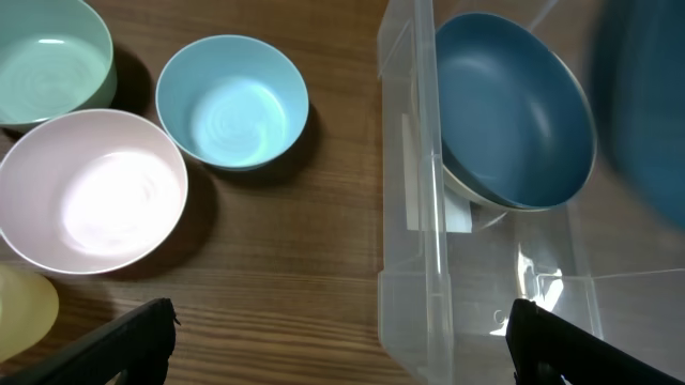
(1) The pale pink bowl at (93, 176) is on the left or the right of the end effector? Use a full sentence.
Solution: To bring the tool in line with the pale pink bowl, nudge it left.
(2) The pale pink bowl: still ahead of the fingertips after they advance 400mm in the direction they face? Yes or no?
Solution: no
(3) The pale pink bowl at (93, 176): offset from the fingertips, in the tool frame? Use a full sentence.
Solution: The hand-frame displacement from the fingertips to the pale pink bowl at (93, 176) is 202mm to the left, 39mm down and 185mm forward.
